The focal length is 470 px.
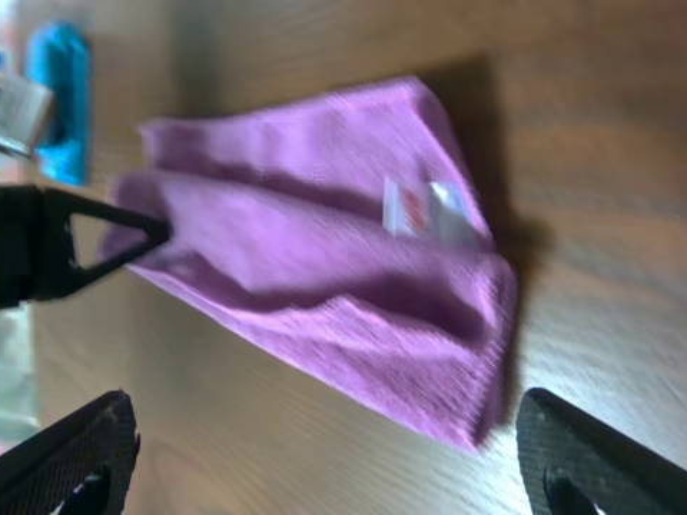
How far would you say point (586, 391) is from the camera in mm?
143

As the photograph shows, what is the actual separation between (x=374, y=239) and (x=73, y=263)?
188 mm

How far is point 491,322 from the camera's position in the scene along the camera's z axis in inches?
6.25

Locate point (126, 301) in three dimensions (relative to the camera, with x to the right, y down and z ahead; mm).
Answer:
(-208, 42, 435)

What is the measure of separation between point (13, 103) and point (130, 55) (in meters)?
0.151

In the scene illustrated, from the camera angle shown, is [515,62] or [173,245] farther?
[173,245]

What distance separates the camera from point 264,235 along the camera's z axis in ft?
0.795

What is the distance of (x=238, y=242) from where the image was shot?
0.854ft

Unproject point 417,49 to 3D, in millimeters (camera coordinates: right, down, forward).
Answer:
(27, -78, 175)

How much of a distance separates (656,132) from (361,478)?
0.181 meters

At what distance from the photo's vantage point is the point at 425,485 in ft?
0.627

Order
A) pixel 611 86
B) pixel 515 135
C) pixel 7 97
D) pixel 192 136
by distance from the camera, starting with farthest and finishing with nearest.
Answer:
pixel 192 136
pixel 7 97
pixel 515 135
pixel 611 86

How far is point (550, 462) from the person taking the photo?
0.277 ft

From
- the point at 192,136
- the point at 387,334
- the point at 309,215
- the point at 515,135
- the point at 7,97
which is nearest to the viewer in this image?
the point at 515,135

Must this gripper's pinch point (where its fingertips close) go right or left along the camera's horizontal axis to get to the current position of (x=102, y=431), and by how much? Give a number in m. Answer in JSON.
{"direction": "left", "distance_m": 0.037}

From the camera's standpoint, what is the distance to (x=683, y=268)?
123 mm

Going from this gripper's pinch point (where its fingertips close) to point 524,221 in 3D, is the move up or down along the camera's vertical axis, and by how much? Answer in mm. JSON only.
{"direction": "up", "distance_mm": 46}

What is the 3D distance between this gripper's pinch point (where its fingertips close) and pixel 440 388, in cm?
9.1

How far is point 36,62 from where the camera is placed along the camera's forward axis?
466 mm

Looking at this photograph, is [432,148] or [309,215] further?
[309,215]

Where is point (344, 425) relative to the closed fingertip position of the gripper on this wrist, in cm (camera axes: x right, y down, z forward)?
(0.5, 4.6, 12.9)

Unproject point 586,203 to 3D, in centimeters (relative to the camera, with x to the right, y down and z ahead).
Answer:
(7.1, -1.6, 13.8)

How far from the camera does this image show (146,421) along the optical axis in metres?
0.424

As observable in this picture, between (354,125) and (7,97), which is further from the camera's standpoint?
(7,97)

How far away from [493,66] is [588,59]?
0.030 metres

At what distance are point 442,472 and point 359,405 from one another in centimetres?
4.7

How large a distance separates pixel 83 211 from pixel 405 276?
19.9 centimetres
